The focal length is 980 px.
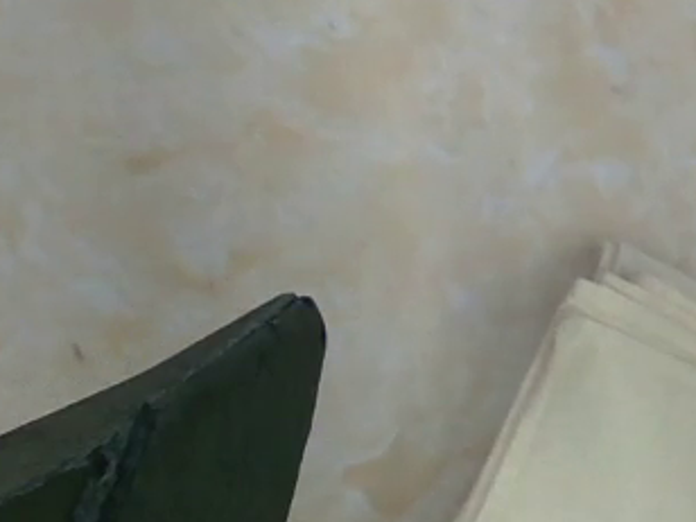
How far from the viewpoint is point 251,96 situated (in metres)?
0.450

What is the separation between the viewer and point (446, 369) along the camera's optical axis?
42.3cm

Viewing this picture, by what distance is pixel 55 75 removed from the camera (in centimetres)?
45.3

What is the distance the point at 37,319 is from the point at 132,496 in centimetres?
34.8

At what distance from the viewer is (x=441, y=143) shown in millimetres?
443

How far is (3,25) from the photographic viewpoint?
45.9 cm

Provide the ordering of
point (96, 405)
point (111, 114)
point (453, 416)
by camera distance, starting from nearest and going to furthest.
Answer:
point (96, 405)
point (453, 416)
point (111, 114)

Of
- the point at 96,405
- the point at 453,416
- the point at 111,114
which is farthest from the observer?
the point at 111,114

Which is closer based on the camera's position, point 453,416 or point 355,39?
point 453,416

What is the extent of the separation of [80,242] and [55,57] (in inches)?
3.26

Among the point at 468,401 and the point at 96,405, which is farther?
the point at 468,401

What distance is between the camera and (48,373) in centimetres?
42.8

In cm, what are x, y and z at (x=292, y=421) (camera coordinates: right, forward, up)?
(-0.7, 14.3, -2.2)

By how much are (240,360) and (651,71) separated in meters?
0.374

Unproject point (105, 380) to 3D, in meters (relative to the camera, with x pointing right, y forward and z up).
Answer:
(-0.092, 0.427, -0.046)

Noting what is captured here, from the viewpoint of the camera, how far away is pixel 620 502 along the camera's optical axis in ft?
1.177

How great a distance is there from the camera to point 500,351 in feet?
1.390

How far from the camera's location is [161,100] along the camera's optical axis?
45.0cm

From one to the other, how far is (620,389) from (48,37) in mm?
287

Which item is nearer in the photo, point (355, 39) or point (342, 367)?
point (342, 367)

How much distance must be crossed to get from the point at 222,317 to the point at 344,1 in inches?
6.02

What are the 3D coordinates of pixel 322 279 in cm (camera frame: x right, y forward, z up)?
(-0.9, 43.2, -0.7)

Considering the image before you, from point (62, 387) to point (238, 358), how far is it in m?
0.320
